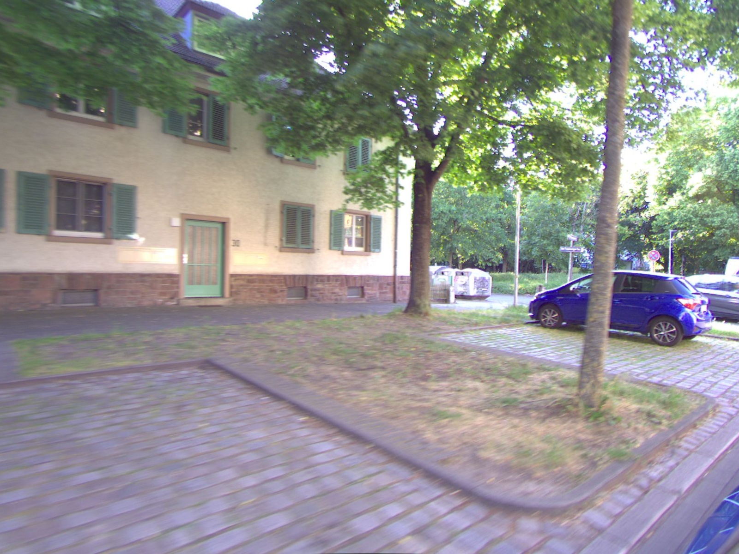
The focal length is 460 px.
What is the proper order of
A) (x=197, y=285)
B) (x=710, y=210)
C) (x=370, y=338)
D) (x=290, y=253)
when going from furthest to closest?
(x=710, y=210) > (x=290, y=253) > (x=197, y=285) > (x=370, y=338)

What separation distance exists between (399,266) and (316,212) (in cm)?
443

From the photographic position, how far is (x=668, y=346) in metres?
9.15

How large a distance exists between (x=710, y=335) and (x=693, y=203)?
95.7ft

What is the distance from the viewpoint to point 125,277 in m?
11.7

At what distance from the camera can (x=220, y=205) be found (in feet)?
43.9

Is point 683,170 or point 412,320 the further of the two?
point 683,170

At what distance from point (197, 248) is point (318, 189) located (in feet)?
14.9

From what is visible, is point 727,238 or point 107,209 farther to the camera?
point 727,238

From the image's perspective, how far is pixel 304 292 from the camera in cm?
1550

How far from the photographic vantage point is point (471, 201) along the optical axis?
37.2 metres

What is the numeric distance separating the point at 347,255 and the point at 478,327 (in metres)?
7.12

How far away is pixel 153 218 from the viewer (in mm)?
12199

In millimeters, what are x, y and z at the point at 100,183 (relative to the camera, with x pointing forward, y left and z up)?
(11468, 6731, 2240)

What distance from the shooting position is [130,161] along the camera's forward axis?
38.6ft

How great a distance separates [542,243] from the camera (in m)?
31.2

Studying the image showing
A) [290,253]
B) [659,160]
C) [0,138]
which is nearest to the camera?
[0,138]

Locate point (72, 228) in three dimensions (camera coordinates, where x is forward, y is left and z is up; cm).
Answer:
(1124, 729, 115)

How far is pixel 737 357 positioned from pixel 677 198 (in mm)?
33031

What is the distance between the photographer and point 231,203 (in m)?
13.6

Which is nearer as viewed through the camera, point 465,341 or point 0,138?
point 465,341

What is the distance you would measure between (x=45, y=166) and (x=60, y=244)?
1.75 m

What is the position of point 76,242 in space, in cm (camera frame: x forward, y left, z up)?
(1107, 706, 81)
